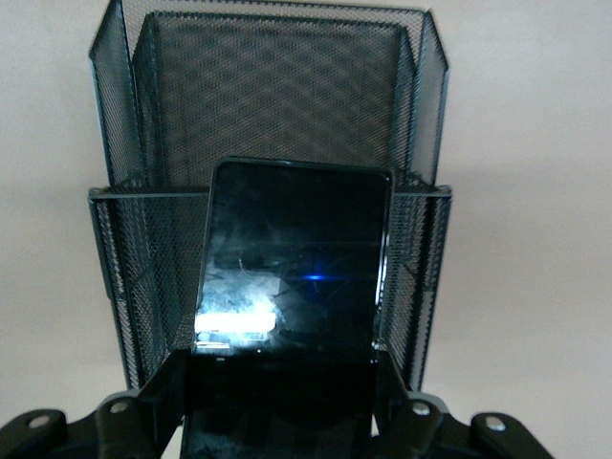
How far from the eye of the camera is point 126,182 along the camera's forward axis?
288mm

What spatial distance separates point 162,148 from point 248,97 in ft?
0.33

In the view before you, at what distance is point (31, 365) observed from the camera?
449 millimetres

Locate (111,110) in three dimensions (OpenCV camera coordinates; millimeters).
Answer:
(-142, -87, 265)

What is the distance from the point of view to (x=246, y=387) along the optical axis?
144 mm

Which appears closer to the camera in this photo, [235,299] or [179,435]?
[235,299]

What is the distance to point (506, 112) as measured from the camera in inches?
15.74

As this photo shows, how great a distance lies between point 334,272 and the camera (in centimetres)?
14.5

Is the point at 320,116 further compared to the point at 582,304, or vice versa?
the point at 582,304

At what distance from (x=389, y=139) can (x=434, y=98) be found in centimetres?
11.3

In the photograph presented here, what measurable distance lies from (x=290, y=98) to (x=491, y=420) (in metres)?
0.34

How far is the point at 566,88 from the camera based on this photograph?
39.7 cm

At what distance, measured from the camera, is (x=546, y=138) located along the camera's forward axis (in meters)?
0.41

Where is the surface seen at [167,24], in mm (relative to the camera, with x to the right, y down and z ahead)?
(-130, -192, 340)

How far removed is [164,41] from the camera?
34.4 cm

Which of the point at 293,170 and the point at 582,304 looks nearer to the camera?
the point at 293,170

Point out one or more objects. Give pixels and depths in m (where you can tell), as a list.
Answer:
- wire-mesh basket (124, 143)
- glossy black slab phone (292, 263): 0.146 m

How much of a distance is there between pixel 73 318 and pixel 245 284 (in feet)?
1.28
